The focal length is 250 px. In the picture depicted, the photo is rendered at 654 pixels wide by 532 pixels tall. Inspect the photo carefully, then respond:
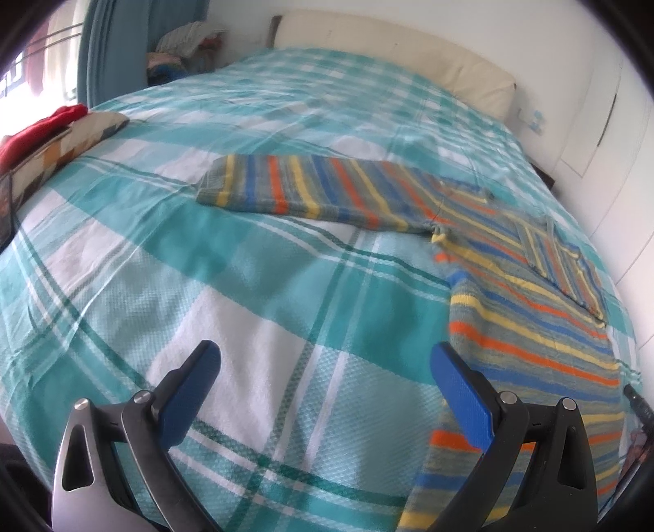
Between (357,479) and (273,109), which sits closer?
(357,479)

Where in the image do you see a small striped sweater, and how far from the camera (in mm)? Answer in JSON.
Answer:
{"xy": [527, 311], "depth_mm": 192}

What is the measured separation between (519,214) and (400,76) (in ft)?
3.903

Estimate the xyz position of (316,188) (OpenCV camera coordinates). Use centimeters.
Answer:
(-0.8, -8.6, 25.2)

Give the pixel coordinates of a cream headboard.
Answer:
[393,53]

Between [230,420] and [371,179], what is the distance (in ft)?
0.906

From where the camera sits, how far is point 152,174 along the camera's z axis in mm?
226

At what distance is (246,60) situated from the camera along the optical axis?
111.9cm

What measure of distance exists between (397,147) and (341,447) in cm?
41.9

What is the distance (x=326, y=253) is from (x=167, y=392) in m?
0.149

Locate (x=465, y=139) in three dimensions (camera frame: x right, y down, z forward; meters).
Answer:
(0.498, -0.467, 0.704)

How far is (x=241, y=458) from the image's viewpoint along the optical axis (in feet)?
0.300

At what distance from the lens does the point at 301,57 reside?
3.458 feet

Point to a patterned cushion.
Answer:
[72, 145]

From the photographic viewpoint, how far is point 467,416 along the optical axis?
0.067m

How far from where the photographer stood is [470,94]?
105.4 cm

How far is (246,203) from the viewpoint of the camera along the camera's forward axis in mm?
209

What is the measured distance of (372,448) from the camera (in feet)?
0.347

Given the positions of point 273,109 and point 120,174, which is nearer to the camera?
point 120,174

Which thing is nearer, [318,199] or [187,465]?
[187,465]
